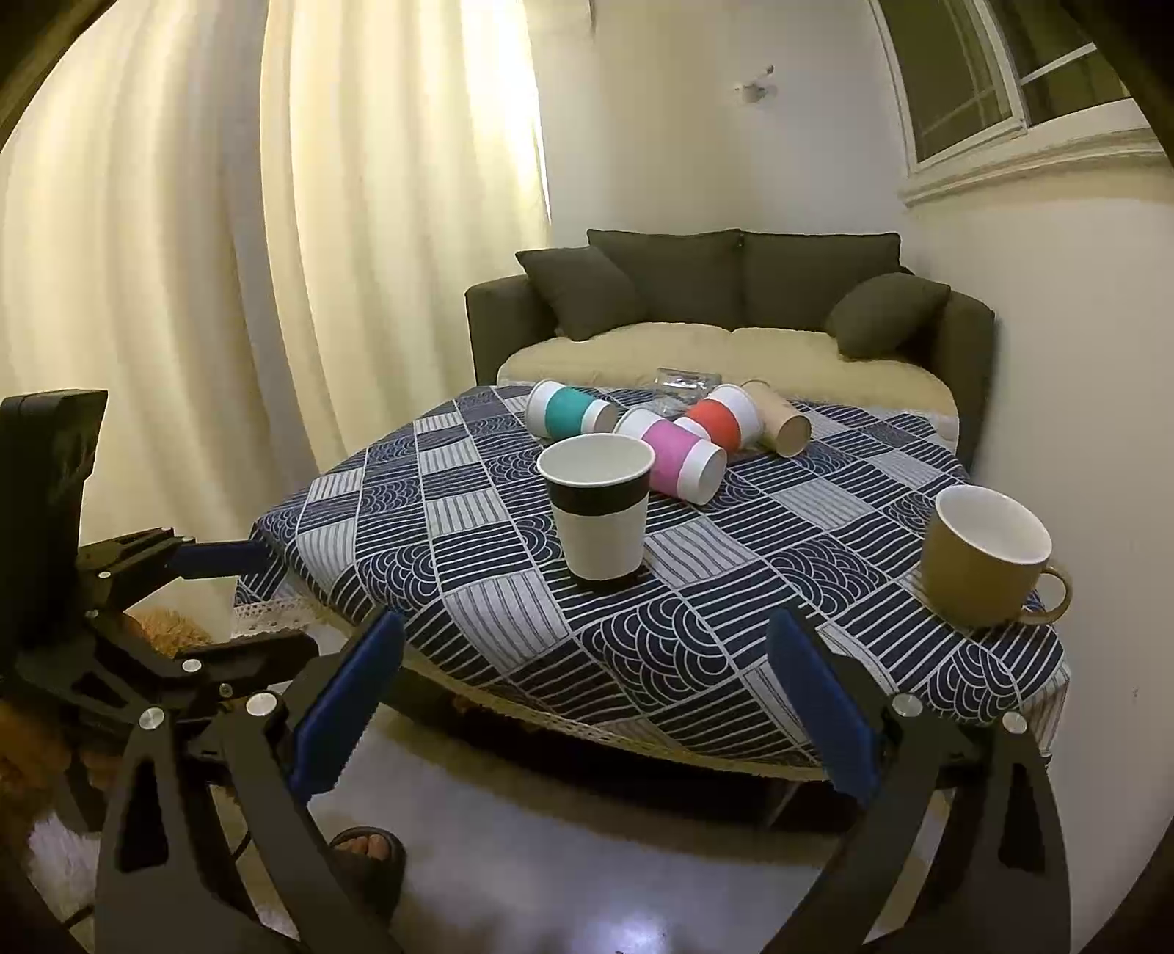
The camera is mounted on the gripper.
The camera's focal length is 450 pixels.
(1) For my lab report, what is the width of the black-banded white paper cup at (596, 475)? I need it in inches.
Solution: 2.4 in
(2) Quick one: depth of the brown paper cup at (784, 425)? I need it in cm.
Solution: 43.4 cm
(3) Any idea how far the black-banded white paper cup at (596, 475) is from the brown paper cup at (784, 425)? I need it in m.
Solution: 0.260 m
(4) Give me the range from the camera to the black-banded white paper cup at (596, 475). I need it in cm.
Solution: 27.9 cm
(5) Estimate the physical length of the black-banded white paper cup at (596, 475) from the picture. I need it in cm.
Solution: 9.8 cm
